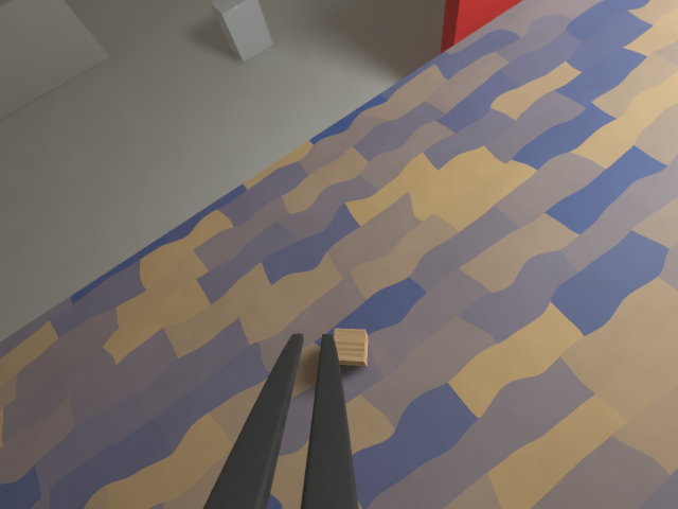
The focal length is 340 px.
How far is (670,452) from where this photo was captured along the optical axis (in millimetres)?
206

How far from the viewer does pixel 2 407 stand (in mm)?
294

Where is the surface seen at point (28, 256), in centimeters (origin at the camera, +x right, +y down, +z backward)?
(-122.5, 0.6, -135.0)

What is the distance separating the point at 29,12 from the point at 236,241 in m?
2.14

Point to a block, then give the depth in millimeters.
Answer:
[352,346], 243 millimeters

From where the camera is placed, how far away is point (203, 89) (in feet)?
5.29

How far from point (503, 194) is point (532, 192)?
0.91 inches

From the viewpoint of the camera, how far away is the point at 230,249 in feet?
1.06

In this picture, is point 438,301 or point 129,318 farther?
point 129,318

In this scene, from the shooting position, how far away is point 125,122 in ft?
5.27

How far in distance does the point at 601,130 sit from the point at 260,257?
13.00 inches

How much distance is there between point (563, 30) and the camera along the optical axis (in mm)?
372

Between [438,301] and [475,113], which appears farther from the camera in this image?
[475,113]

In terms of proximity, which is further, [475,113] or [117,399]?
[475,113]

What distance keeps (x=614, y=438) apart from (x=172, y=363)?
0.32 meters

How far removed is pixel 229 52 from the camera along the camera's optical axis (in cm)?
170.6

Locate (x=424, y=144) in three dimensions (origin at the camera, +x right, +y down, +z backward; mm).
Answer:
(84, -108, -338)

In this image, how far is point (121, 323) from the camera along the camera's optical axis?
1.015 feet
